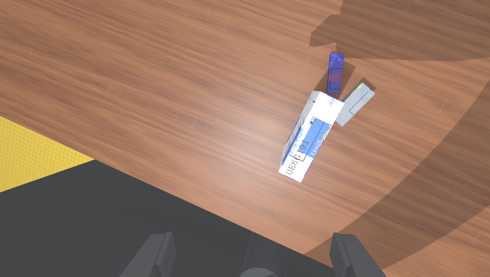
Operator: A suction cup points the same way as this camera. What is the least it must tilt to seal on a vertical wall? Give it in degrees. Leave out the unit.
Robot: 75
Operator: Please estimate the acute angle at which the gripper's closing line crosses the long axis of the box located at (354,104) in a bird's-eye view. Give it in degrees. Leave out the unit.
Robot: 49
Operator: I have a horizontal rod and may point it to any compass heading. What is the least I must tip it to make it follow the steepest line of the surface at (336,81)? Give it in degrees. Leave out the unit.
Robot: 0
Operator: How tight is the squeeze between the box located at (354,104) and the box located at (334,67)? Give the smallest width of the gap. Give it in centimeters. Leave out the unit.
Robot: 1
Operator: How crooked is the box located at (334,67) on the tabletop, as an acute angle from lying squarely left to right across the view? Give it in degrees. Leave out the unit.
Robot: 88
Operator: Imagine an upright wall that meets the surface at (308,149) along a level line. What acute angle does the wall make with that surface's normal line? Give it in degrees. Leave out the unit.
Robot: 0
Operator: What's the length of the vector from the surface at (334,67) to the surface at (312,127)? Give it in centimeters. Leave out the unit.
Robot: 15
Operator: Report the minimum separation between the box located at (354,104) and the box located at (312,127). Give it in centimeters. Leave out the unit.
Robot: 1
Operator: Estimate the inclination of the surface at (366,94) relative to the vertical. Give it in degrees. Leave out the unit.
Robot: 90
